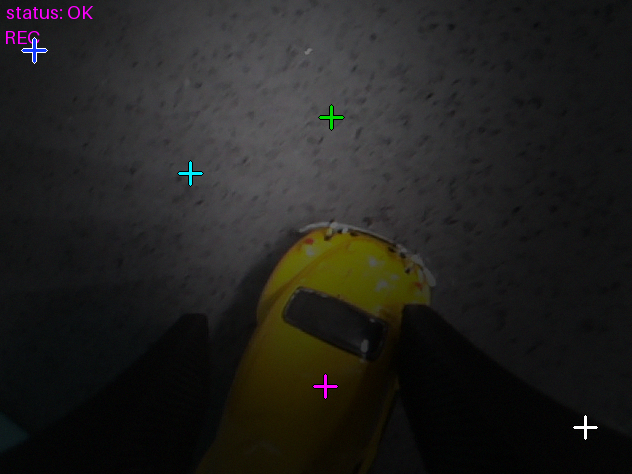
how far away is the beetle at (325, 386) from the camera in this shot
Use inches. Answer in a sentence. The camera sees the beetle at (325, 386) at a depth of 4.2 in.
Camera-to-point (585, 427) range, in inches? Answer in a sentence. Point (585, 427) has a depth from the camera of 2.6 in.
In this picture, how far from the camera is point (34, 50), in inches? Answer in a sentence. Point (34, 50) lies at roughly 7.8 in from the camera.
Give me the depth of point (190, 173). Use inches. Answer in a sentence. In camera coordinates, point (190, 173) has a depth of 7.0 in.
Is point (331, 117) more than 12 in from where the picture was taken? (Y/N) N
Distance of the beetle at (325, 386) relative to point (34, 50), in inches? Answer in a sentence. The direct distance between point (34, 50) and the beetle at (325, 386) works out to 7.1 in.
